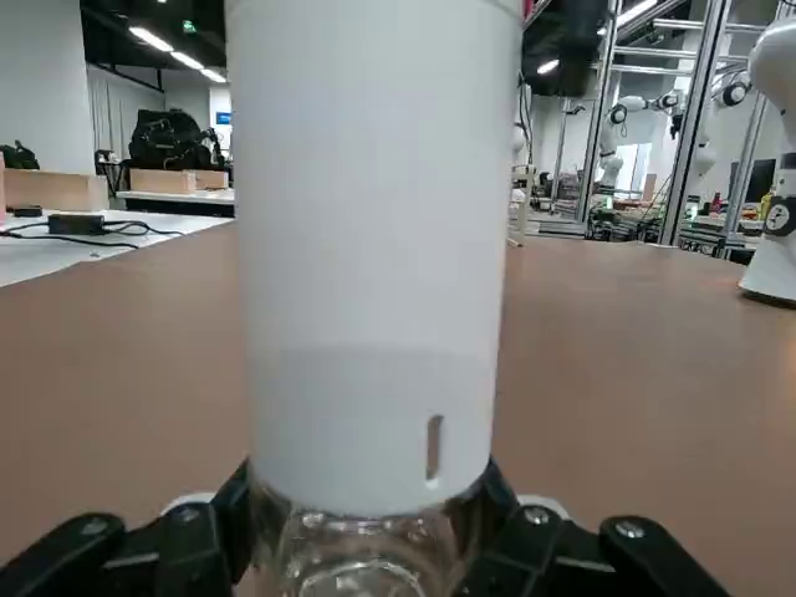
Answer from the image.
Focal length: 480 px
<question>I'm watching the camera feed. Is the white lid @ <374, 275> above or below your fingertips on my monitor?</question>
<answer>above</answer>
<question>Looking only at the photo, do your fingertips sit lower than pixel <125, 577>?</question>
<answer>no</answer>
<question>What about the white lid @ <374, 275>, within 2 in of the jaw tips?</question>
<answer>no</answer>
